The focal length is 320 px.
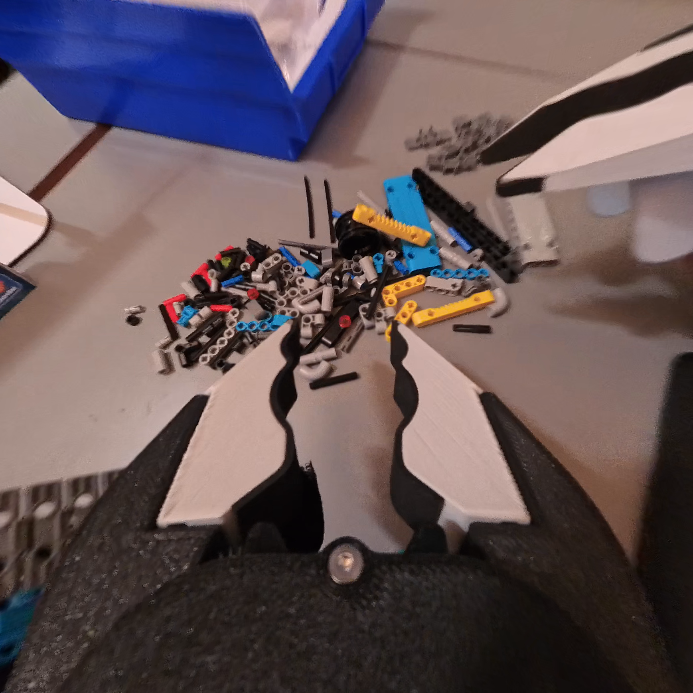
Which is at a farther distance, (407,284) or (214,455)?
(407,284)

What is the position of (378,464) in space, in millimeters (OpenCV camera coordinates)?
(18, 69, 185)

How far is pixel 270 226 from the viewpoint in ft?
0.857

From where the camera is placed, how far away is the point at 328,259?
0.229 meters

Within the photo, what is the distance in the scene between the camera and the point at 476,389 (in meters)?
0.095

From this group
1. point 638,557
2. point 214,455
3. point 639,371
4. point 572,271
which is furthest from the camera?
point 572,271

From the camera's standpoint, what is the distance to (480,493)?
0.214 feet

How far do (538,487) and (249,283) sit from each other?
21.8cm

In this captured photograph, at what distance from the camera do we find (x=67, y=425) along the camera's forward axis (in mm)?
211

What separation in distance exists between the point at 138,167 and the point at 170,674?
0.373 m

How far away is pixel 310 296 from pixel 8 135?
15.13 inches

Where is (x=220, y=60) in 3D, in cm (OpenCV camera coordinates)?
(-8.4, -18.8, 21.9)

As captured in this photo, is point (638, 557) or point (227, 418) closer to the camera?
point (227, 418)

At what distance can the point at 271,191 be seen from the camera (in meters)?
0.276

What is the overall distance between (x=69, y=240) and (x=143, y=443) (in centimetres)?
19.6

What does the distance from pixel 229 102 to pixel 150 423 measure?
0.786ft

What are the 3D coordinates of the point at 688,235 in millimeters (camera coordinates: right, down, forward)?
(127, -41, 119)

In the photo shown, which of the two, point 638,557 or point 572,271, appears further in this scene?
point 572,271

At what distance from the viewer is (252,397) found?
9.1cm

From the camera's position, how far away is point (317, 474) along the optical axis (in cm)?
18.6

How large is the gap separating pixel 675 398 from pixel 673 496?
2.12 inches

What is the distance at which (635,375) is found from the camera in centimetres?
19.1

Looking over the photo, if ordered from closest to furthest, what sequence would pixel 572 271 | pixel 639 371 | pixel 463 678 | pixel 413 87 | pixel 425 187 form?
pixel 463 678, pixel 639 371, pixel 572 271, pixel 425 187, pixel 413 87
